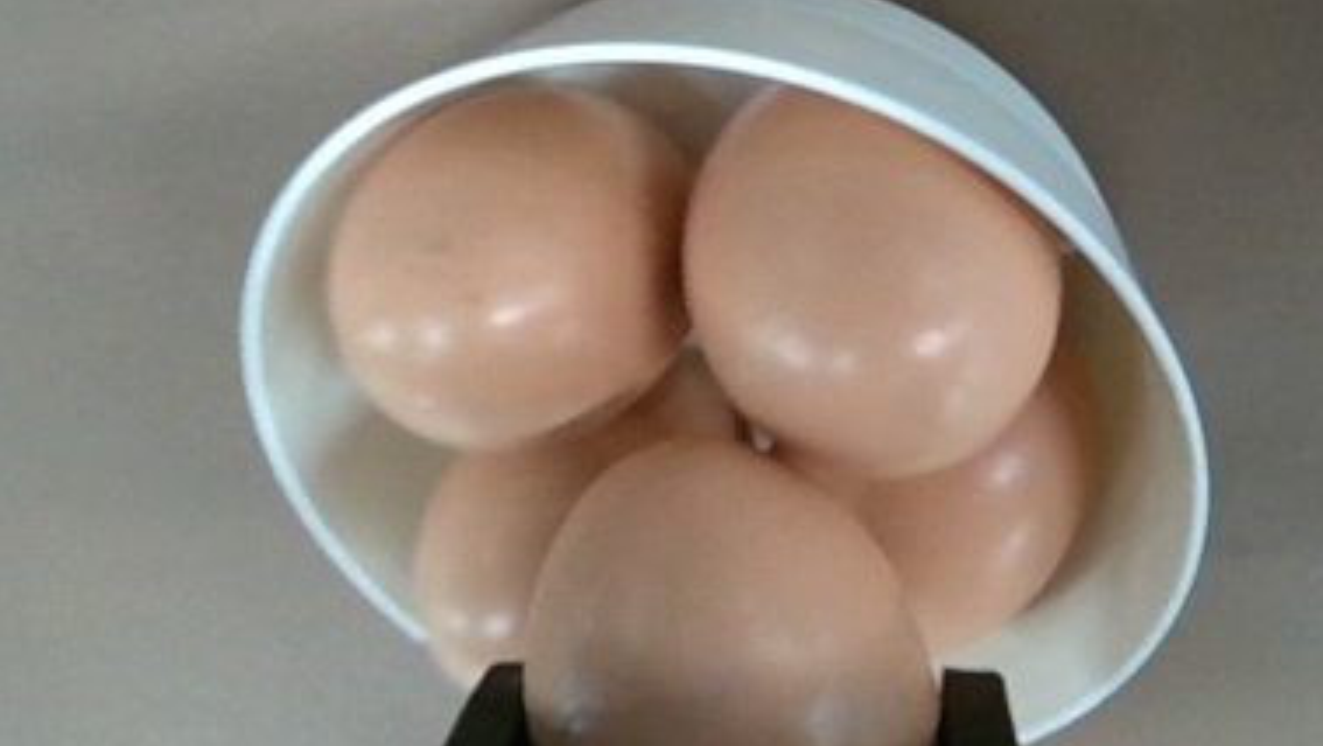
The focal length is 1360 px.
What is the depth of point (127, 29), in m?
0.197
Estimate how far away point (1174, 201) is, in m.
0.183
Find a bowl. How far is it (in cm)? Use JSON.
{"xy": [680, 50], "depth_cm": 13.3}
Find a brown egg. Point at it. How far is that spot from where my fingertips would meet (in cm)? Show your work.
Where the fingertips would meet: pixel (752, 744), depth ≈ 16.4 cm
Brown egg: pixel (729, 681), depth ≈ 13.0 cm
Ahead = object depth - fingertip depth = 13.0 - 16.4 = -3.4 cm
Right of the fingertips ≈ 0.0 cm
Down from the fingertips ≈ -1.8 cm
Distance = sqrt(ahead^2 + right^2 + down^2) = sqrt((-3.4)^2 + 0.0^2 + (-1.8)^2) = 3.8 cm
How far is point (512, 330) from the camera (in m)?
0.149
